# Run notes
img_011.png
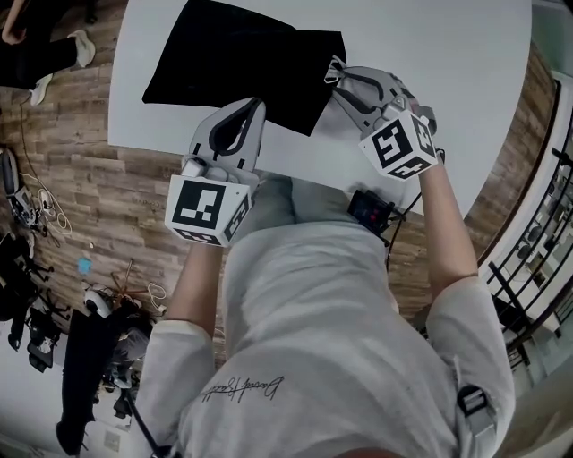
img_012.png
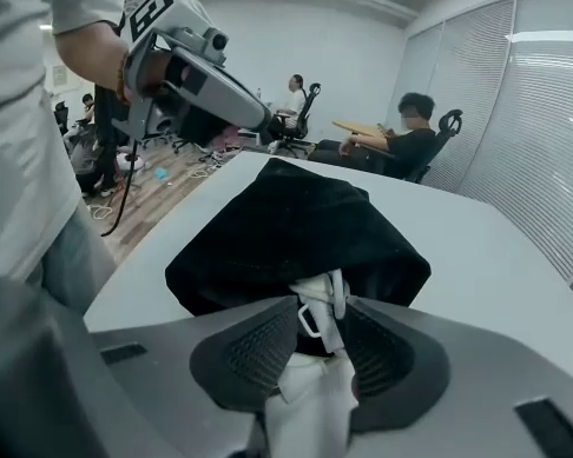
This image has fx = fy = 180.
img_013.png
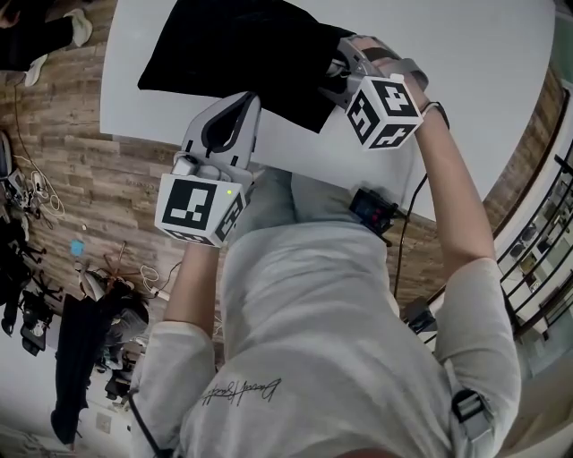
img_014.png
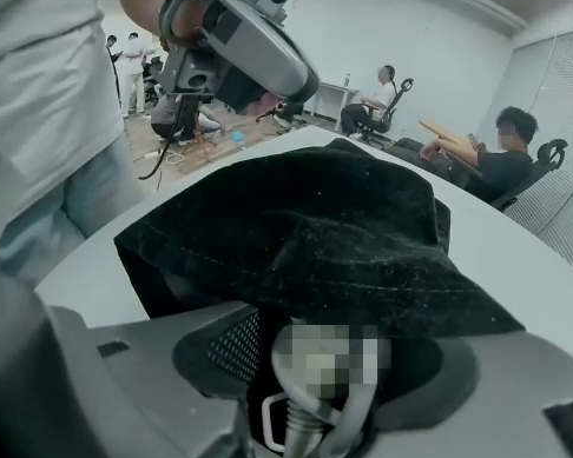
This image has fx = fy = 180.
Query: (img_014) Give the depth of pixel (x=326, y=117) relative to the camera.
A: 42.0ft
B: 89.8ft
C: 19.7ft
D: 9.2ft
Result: D
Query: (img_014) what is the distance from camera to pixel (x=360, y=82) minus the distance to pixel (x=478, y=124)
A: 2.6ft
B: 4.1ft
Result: A
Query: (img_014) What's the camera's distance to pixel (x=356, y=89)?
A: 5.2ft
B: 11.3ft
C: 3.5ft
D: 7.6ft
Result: D
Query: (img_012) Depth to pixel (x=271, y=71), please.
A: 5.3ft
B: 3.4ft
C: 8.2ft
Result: C
